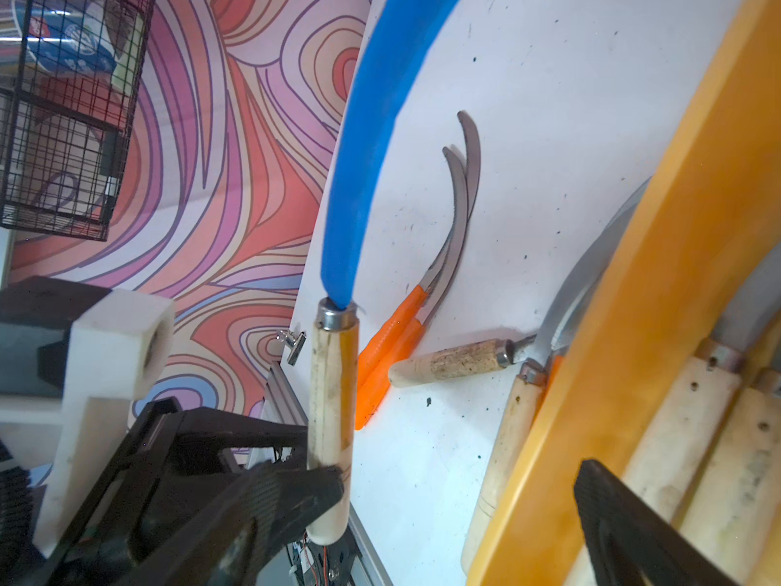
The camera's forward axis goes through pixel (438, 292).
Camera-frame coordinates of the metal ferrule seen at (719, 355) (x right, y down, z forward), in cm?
(12.5, 2.5, 14.0)
